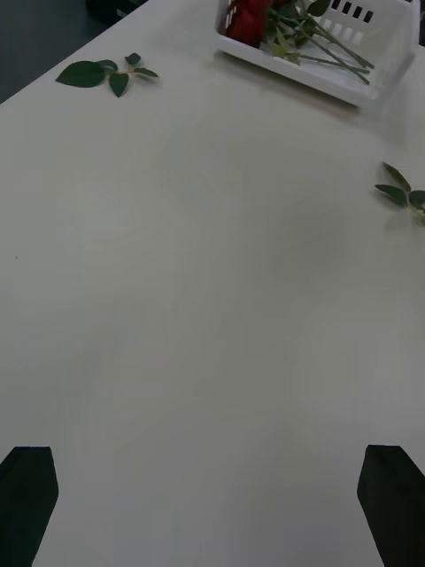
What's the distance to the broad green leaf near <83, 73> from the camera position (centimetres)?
54.9cm
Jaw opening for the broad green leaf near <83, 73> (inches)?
2.7in
